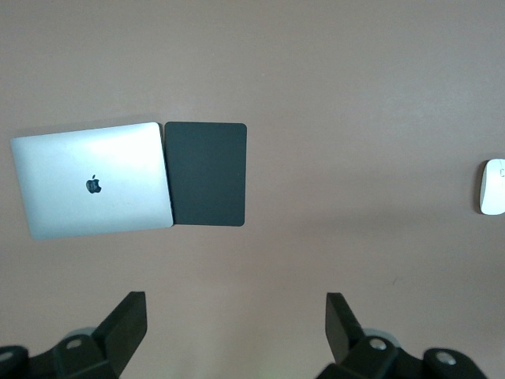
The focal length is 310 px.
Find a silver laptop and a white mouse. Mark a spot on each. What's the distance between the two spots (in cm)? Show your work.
Silver laptop: at (97, 181), depth ~ 61.1 cm
White mouse: at (493, 178), depth ~ 59.6 cm
Gap across the image ~ 78.5 cm
Depth gap = 61.1 - 59.6 = 1.5 cm
Distance = sqrt(gap across the image**2 + depth gap**2) = sqrt(78.5**2 + 1.5**2) = 78.5 cm
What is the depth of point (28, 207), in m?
0.62
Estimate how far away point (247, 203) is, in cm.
62.7
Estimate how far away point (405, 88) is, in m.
0.59
